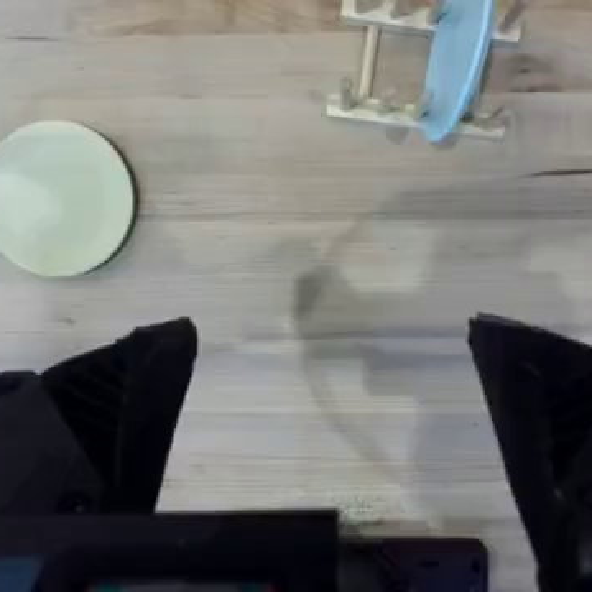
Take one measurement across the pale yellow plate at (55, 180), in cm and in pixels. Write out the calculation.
Physical size ≈ 11.4 cm
Edges: (57, 122), (57, 275)
Size in the image = 275 − 122 = 153 px
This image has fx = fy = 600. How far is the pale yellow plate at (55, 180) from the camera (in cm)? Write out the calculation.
Distance from the camera = focal length × physical size ÷ size in the image = 600 × 11.4 ÷ 153 = 44.7 cm
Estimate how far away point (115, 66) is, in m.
0.45
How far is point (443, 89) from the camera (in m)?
0.38
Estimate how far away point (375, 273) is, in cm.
45.0
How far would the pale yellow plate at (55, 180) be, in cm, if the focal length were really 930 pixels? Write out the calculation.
Distance from the camera = focal length × physical size ÷ size in the image = 930 × 11.4 ÷ 153 = 69.3 cm
